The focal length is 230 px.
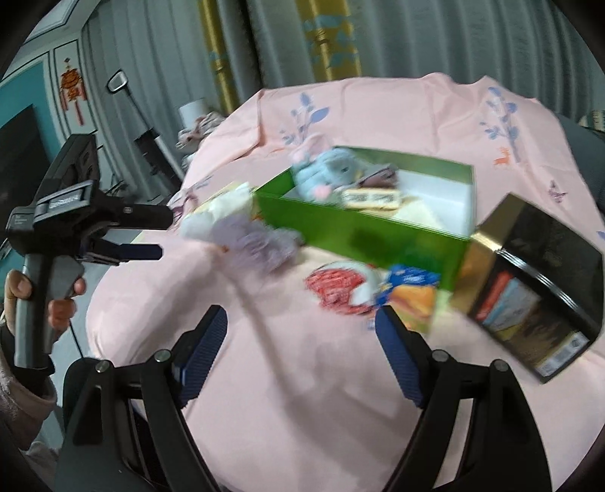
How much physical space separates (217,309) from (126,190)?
8.352 feet

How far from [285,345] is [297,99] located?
663 millimetres

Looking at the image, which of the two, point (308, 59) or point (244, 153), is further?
point (308, 59)

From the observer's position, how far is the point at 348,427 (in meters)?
0.131

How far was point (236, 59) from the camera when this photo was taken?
0.825 metres

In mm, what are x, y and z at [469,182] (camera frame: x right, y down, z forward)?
(255, -101, 281)

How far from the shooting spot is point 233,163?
2.040ft

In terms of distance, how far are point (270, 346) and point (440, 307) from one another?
6.60 inches

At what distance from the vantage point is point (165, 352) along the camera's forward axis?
70 millimetres

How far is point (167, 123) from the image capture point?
1.275 metres

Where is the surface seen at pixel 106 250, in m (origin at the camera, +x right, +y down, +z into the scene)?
(-0.203, 0.003, 0.174)

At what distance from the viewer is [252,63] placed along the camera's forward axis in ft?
2.940

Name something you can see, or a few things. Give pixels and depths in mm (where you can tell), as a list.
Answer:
- plush (325, 170): 318 mm
- blue-orange packet (408, 295): 186 mm
- open black-and-gold tin (537, 288)
- green box (359, 235): 237 mm

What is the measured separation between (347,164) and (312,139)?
0.076 metres

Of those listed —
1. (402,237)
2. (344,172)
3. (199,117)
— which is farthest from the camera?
(199,117)

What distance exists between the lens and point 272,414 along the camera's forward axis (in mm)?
147

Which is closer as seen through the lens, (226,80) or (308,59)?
(308,59)

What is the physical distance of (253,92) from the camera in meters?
0.980
